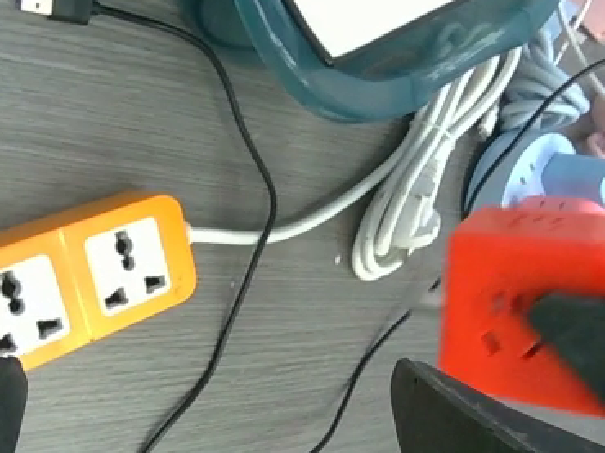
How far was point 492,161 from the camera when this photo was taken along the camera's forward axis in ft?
1.54

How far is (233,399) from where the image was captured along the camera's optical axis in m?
0.34

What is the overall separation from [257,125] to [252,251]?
6.6 centimetres

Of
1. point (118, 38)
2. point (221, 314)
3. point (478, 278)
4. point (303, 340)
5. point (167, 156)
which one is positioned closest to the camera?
point (478, 278)

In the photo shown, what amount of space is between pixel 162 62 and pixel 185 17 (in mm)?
25

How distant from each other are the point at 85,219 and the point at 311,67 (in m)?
0.10

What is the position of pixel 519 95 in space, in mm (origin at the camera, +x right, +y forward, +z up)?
(150, 482, 90)

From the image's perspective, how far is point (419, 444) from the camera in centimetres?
13.0

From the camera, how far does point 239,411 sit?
34.6 cm

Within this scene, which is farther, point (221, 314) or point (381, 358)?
point (381, 358)

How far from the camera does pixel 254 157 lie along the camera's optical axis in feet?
1.10

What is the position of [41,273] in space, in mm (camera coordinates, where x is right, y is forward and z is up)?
(-98, 232, -17)

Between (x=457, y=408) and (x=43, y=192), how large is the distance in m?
0.21

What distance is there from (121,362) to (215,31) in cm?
16.0

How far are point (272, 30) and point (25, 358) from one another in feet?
0.50

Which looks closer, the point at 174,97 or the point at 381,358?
the point at 174,97

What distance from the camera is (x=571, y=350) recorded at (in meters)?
0.21

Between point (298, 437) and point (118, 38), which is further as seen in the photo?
point (298, 437)

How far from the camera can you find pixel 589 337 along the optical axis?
204mm

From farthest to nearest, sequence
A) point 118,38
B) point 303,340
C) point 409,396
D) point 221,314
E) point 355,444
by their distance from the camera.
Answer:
1. point 355,444
2. point 303,340
3. point 221,314
4. point 118,38
5. point 409,396

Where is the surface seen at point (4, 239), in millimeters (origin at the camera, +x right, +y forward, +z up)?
(-112, 231, -4)

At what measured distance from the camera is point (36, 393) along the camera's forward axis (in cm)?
26.4

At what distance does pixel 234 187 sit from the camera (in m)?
0.33
